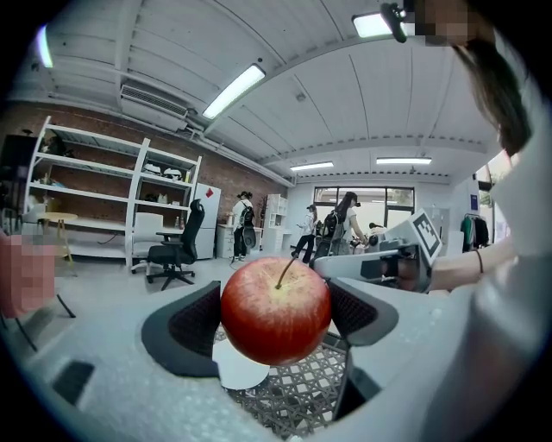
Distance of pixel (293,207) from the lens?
5.50 meters
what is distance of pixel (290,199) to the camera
5.60 meters
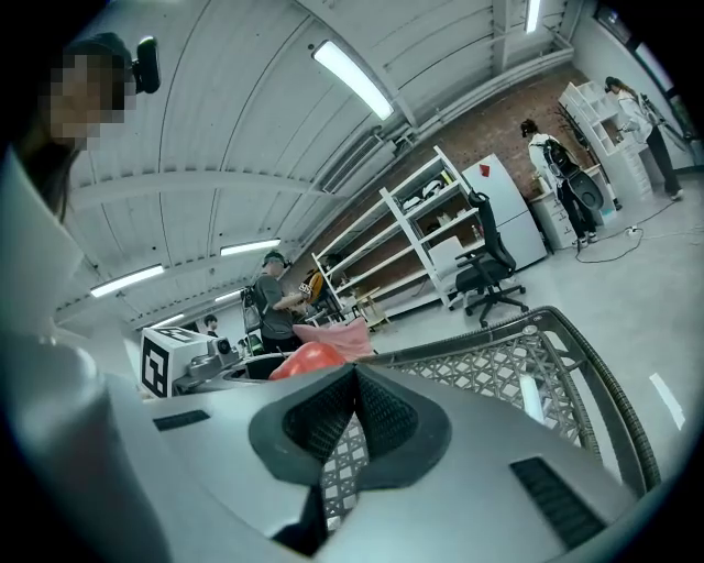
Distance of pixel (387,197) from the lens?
2.30 meters
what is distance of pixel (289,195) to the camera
2.63 meters
